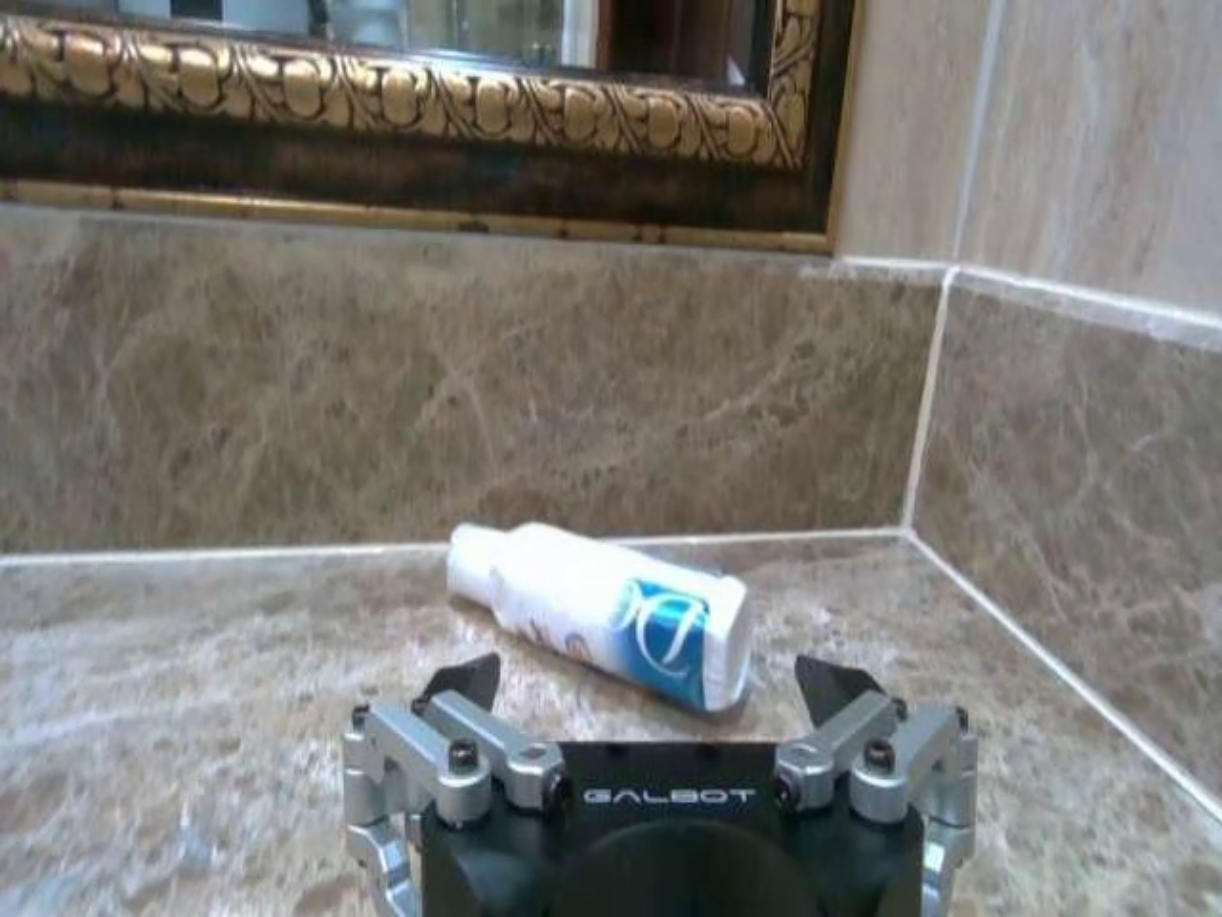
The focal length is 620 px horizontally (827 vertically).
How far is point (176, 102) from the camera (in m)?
0.253
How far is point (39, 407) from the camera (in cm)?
28.1
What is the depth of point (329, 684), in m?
0.243
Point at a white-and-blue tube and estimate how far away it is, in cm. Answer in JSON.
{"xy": [600, 614], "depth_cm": 24.1}
